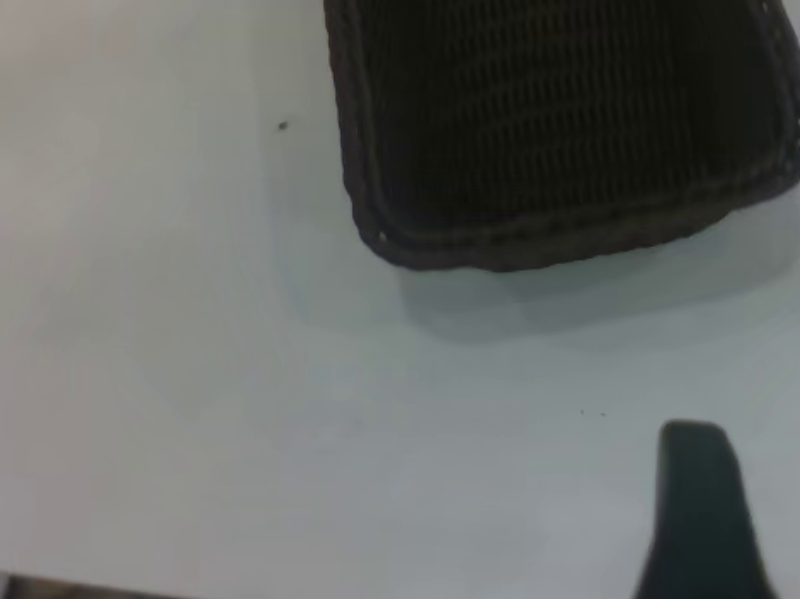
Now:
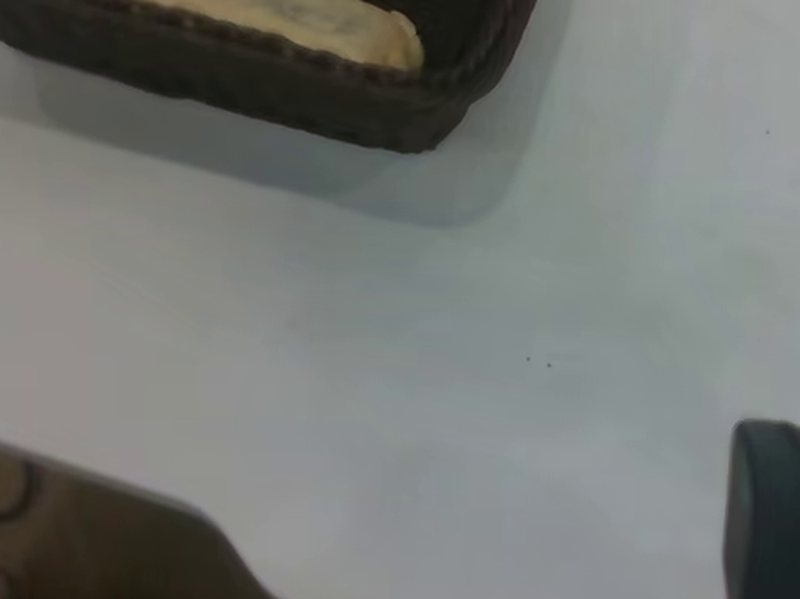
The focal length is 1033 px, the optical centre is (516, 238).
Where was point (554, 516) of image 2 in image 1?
[634, 562]
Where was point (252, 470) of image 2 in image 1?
[348, 571]
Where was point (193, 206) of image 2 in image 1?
[238, 322]
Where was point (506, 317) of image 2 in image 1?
[552, 372]
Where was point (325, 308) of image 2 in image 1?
[382, 399]
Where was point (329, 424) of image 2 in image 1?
[408, 513]
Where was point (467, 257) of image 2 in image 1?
[504, 319]
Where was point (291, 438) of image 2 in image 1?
[377, 533]
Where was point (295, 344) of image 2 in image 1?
[361, 440]
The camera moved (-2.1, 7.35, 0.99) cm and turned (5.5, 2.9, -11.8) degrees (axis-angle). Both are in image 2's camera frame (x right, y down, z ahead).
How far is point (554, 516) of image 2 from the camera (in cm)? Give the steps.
Match in image 1: (634, 562)
Lens distortion: small
Corrected for the turn = (634, 562) rotated by (-5.5, -2.9, 11.8) degrees = (504, 686)
Shift in y = 686 − 516 = 170 px
Pixels from centre = 686 − 238 = 448 px
Depth = (focal length × move down − pixels from centre × move ahead) ÷ shift = (1033 × 7.35 − 448 × 0.99) ÷ 170 = (7592.55 − 443.52) ÷ 170 = 7149.03 ÷ 170 = 42.1 cm
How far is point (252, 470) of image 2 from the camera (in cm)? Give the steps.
Match in image 1: (348, 571)
Lens distortion: small
Corrected for the turn = (348, 571) rotated by (-5.5, -2.9, 11.8) degrees = (209, 639)
Shift in y = 639 − 470 = 169 px
Pixels from centre = 639 − 238 = 401 px
Depth = (focal length × move down − pixels from centre × move ahead) ÷ shift = (1033 × 7.35 − 401 × 0.99) ÷ 169 = (7592.55 − 396.99) ÷ 169 = 7195.56 ÷ 169 = 42.6 cm
